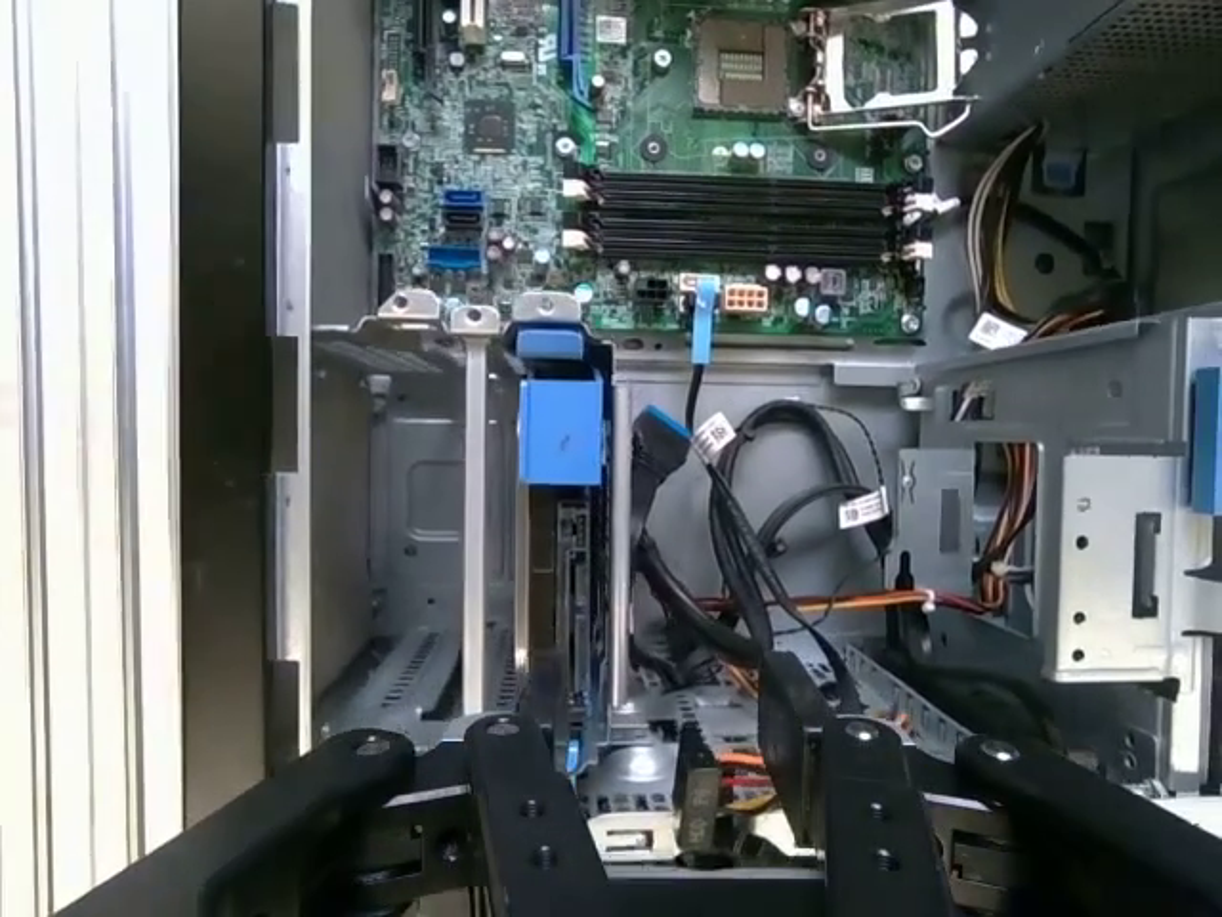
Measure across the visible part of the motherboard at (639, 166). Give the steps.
True size ≈ 24.5 cm
Opposite edges: (374, 157), (925, 176)
Size in the image = sqrt((925 - 374)^2 + (176 - 157)^2) = 551 px
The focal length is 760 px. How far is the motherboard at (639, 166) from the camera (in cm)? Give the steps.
Distance from the camera = focal length * true size / size in the image = 760 * 24.5 / 551 = 33.8 cm
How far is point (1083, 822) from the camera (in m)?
0.09
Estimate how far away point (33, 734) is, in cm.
33.6
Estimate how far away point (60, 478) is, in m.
0.33
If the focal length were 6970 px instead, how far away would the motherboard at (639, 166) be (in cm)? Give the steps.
Distance from the camera = focal length * true size / size in the image = 6970 * 24.5 / 551 = 309.9 cm
